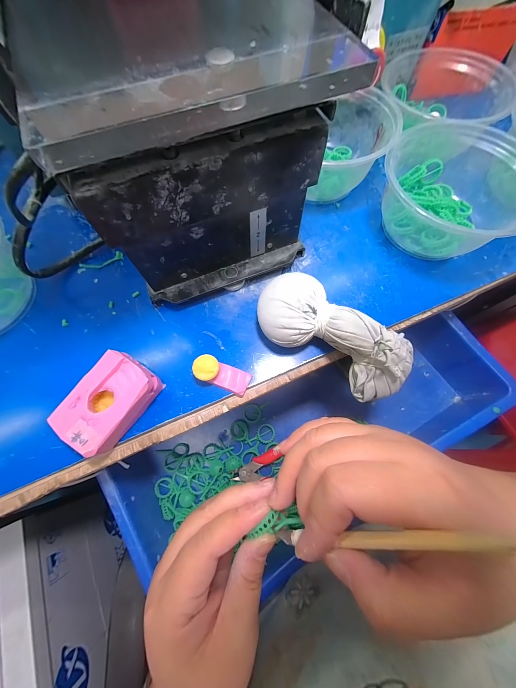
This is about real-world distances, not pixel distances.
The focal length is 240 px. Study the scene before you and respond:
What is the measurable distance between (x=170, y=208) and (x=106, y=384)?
136 millimetres

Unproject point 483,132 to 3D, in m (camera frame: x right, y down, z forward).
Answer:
(0.211, -0.198, 0.225)

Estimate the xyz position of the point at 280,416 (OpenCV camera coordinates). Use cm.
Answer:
(3.1, 9.9, 33.0)

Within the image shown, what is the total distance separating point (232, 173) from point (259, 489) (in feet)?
0.662

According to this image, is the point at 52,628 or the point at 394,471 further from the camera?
the point at 52,628

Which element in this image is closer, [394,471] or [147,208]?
[394,471]

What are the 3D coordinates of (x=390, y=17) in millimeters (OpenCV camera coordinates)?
(134, -328, 242)

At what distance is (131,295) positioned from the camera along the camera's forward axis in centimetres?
24.1

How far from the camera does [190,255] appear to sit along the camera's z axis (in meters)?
0.202

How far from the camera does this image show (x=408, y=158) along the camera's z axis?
0.796ft

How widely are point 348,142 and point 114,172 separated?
0.938ft

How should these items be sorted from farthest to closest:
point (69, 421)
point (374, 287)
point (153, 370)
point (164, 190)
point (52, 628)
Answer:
point (52, 628), point (374, 287), point (153, 370), point (69, 421), point (164, 190)

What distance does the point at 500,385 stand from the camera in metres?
0.274

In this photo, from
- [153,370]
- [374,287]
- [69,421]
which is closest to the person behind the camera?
[69,421]

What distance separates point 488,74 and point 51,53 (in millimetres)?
419

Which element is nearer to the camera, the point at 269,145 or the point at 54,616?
the point at 269,145

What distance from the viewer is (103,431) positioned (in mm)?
173

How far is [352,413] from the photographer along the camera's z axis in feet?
1.090

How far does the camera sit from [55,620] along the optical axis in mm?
300

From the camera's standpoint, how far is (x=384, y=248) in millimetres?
255

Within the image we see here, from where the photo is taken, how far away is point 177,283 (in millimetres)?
227

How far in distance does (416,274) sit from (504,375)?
6.20 inches

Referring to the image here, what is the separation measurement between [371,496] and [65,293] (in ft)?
1.013
